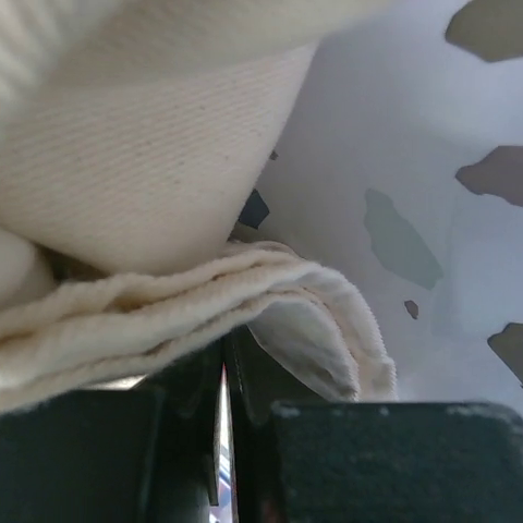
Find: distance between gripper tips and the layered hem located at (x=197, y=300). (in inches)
roughly 2.9 in
